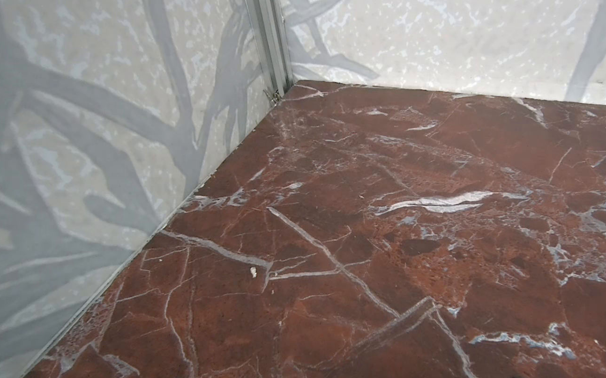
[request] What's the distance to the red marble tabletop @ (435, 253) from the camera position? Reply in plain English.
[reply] It's 21.3 cm away.
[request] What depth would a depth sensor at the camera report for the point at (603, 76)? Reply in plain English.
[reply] I'd say 32.4 cm.
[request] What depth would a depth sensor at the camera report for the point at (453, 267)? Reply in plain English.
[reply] Roughly 20.1 cm from the viewpoint.
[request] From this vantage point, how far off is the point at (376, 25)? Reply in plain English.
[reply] I'd estimate 40.8 cm.
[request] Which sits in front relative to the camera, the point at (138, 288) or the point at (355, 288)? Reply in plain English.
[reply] The point at (355, 288) is nearer.
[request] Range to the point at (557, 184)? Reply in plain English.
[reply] The point at (557, 184) sits about 23.8 cm away.
